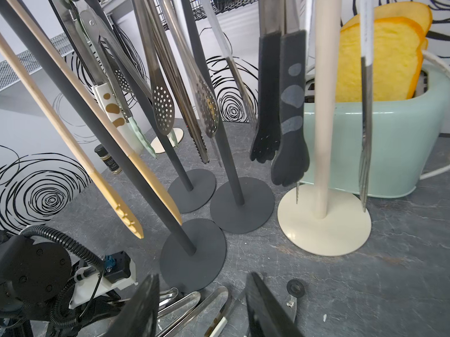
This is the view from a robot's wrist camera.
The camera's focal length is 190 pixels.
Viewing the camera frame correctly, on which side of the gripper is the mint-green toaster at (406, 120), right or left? right
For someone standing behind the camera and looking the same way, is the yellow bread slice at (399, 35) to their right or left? right
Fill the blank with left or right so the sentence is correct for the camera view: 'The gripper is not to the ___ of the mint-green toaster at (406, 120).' right
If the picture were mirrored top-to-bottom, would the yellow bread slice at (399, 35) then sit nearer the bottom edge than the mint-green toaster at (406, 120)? yes
